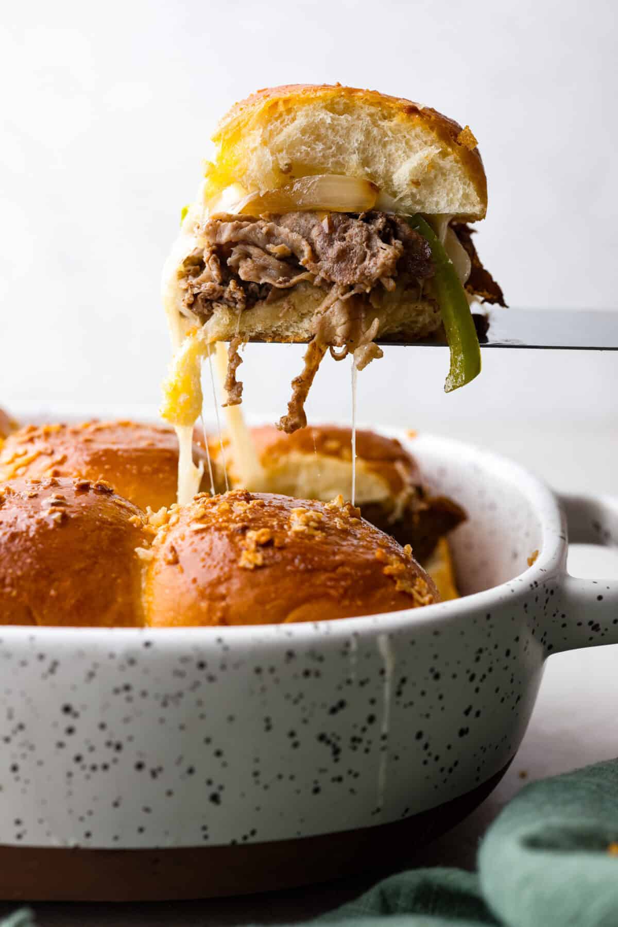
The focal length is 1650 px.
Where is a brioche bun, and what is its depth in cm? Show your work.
Pixel: (274, 562)
Edge pixels: (149, 560), (430, 579)
Span in the image = sqrt((430 - 149)^2 + (579 - 560)^2) = 282 px
True span ≈ 5.8 cm
Distance from the camera = focal length * true span / span in the image = 1650 * 5.8 / 282 = 33.9 cm
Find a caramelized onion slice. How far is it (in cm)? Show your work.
Pixel: (314, 197)
Edge pixels: (238, 204), (377, 191)
Span in the image = sqrt((377 - 238)^2 + (204 - 191)^2) = 140 px
True span ≈ 3.1 cm
Distance from the camera = focal length * true span / span in the image = 1650 * 3.1 / 140 = 36.5 cm
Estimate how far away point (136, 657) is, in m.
0.301
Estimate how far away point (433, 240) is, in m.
0.373
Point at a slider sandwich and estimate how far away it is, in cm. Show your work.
Pixel: (326, 237)
Edge pixels: (173, 335), (476, 148)
Span in the image = sqrt((476 - 173)^2 + (335 - 148)^2) = 356 px
True span ≈ 8.0 cm
Distance from the camera = focal length * true span / span in the image = 1650 * 8.0 / 356 = 37.1 cm
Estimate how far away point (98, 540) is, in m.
0.345
